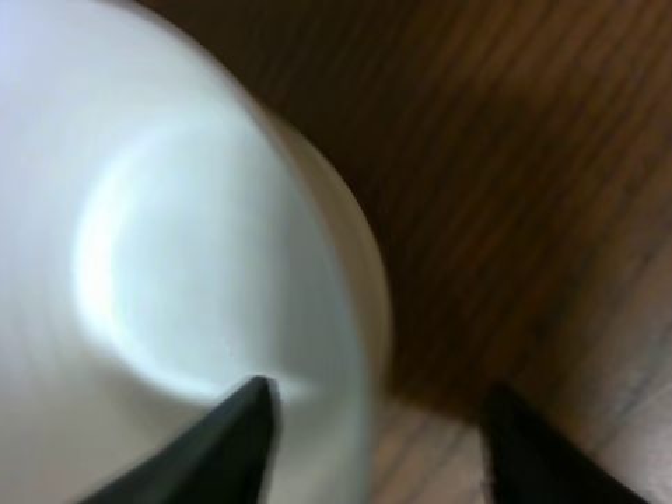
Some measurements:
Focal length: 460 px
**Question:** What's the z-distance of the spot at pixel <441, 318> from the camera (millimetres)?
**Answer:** approximately 98 millimetres

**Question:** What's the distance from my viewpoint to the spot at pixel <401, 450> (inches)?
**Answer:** approximately 4.2 inches

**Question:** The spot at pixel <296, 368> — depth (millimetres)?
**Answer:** approximately 109 millimetres

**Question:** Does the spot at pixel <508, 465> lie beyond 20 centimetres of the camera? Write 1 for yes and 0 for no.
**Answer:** 0

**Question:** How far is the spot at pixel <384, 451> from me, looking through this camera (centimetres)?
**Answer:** approximately 10.8 centimetres

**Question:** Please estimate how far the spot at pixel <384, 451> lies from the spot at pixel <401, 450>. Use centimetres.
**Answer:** approximately 0.4 centimetres

